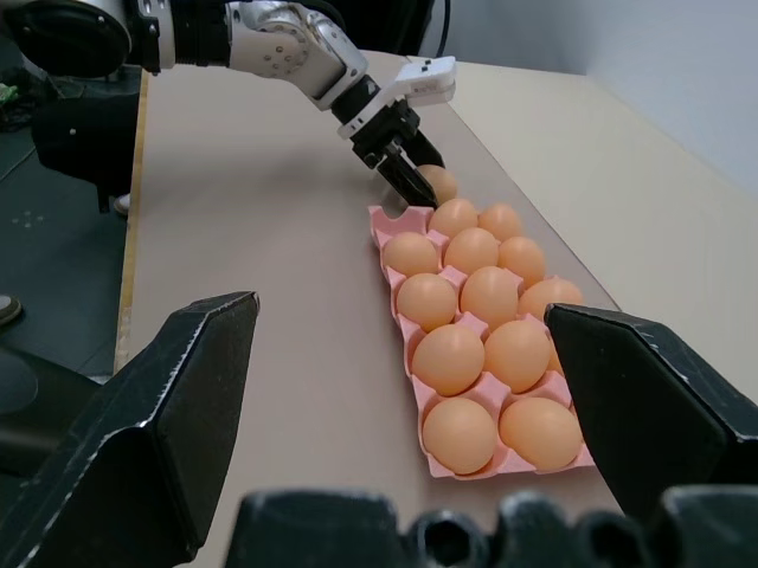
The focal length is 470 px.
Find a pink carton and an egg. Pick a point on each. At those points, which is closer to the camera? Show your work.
Pink carton: at (488, 391), depth ≈ 27.0 cm
Egg: at (458, 431), depth ≈ 23.9 cm
Compare the depths: 23.9 < 27.0
Closer: egg
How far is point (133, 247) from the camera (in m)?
0.342
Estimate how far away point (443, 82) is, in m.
0.391
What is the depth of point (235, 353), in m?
0.087
